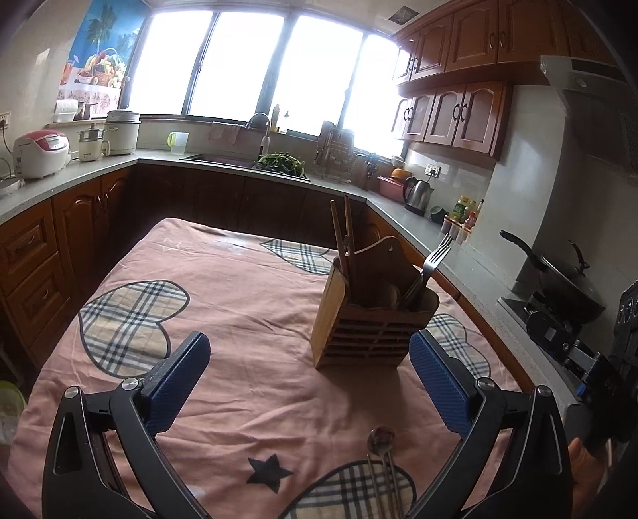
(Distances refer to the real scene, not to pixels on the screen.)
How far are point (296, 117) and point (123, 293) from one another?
6.454ft

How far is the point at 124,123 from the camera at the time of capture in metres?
1.043

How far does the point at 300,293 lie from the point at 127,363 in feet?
1.091

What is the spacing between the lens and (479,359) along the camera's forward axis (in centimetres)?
39.1

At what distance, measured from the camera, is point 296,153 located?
1769 millimetres

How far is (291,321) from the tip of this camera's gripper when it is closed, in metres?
0.277

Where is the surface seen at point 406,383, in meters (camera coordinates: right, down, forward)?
(0.155, 0.188, 0.328)

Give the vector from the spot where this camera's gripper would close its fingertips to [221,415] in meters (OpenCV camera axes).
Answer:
(-0.093, 0.132, 0.089)

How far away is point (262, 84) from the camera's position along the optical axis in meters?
1.642

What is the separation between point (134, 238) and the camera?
4.384 ft

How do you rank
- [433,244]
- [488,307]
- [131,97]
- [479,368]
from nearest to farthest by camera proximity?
1. [479,368]
2. [488,307]
3. [433,244]
4. [131,97]

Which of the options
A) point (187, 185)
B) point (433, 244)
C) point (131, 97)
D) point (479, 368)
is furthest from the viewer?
point (131, 97)

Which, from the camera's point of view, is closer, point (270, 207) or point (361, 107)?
point (270, 207)

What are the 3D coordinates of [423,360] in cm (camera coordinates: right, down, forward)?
(5.1, 4.3, 9.3)

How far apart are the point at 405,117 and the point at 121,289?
77.16 inches

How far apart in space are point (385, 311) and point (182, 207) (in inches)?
54.75

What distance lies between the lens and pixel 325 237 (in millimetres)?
1542

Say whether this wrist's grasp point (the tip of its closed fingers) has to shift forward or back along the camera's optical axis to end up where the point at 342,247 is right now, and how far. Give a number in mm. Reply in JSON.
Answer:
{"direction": "forward", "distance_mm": 178}

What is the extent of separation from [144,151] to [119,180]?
1.706ft

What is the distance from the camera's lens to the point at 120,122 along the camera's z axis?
3.348ft

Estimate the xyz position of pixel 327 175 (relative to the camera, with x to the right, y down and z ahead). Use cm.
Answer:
(15.3, -63.7, 172.9)

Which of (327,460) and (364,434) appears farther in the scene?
(364,434)

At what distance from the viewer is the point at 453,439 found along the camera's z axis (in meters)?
0.229

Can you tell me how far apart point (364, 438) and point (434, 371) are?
22.6 cm

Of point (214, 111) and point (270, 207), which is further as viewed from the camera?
point (214, 111)

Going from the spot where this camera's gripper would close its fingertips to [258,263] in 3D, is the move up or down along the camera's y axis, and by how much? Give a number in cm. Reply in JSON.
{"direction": "up", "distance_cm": 3.2}

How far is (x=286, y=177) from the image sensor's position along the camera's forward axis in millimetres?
1331
